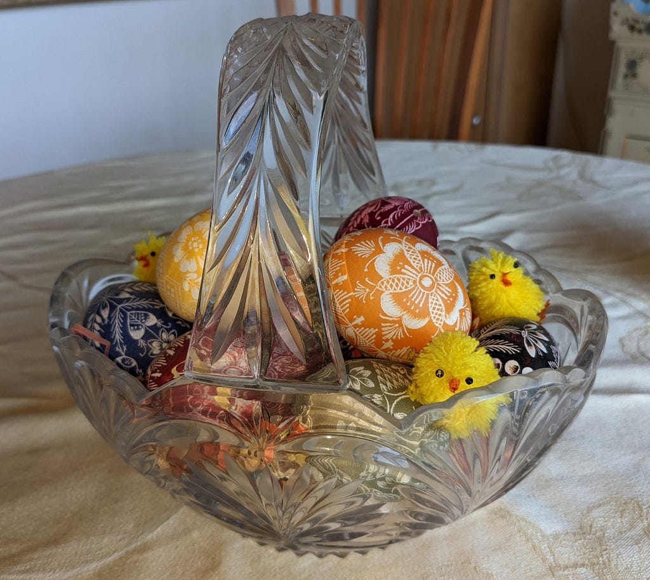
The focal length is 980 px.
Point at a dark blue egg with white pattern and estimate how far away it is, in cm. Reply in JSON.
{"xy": [132, 325], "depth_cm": 49.9}
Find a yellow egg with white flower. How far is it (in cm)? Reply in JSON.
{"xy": [183, 266], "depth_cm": 50.7}
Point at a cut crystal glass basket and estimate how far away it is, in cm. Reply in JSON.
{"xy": [287, 346], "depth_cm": 42.6}
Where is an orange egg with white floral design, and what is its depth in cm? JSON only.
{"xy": [393, 293], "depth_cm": 47.2}
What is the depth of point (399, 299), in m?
0.472
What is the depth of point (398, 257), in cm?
47.9
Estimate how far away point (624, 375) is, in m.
0.558
